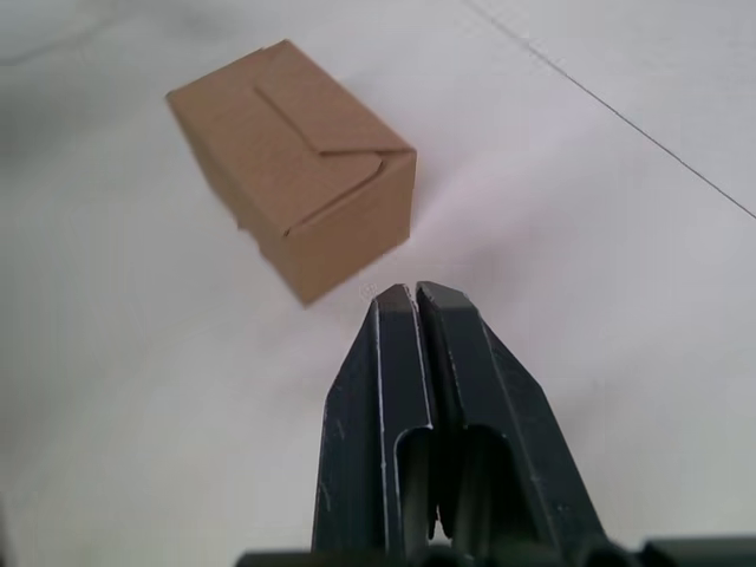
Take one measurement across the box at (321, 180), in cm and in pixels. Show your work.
True size ≈ 11.1 cm
Edges: (237, 61), (375, 257)
Size in pixels = √((375 − 237)² + (257 − 61)²) = 240 px
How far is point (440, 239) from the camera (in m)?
0.236
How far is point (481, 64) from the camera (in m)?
0.300
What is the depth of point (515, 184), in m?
0.250
